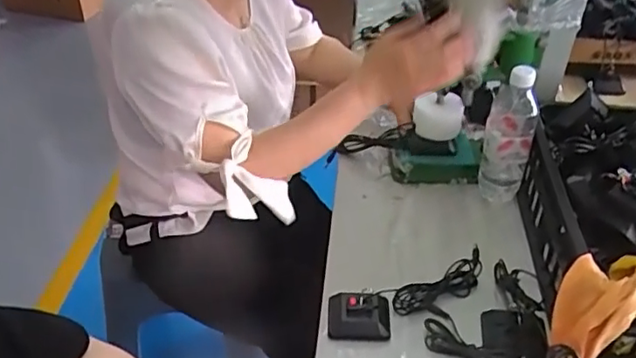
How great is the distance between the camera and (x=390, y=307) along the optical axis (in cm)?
79.8

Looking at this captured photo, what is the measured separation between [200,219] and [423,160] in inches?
15.41

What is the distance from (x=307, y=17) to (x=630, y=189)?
71.3cm

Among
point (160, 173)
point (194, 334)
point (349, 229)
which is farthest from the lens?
point (194, 334)

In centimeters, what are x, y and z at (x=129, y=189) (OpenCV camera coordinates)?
(-31.4, 1.7, 99.6)

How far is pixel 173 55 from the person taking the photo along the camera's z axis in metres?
0.718

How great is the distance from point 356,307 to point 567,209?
0.318 metres

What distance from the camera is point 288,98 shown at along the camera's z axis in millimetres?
1028

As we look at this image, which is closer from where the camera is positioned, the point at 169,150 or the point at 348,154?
the point at 169,150

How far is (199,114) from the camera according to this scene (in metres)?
0.774

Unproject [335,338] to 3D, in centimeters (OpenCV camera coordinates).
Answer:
(2.3, 20.4, 76.3)

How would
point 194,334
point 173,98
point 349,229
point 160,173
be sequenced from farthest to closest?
point 194,334
point 349,229
point 160,173
point 173,98

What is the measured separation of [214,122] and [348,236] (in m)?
0.365

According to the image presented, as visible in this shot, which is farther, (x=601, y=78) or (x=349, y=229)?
(x=601, y=78)

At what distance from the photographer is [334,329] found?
0.763 metres

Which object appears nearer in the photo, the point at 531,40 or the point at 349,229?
the point at 531,40

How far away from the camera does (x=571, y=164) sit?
34.04 inches

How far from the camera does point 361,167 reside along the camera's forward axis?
3.499 ft

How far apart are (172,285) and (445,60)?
2.131ft

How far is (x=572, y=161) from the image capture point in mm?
866

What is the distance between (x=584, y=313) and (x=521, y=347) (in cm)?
8.7

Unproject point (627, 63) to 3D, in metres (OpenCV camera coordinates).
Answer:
(0.691, -0.258, 1.330)

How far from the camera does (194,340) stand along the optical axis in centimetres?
122.0
